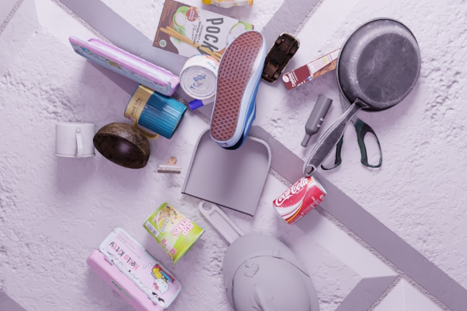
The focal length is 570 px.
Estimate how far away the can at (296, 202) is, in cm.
118.0
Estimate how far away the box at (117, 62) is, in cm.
112.8
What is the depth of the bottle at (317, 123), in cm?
117.1
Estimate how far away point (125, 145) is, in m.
1.153
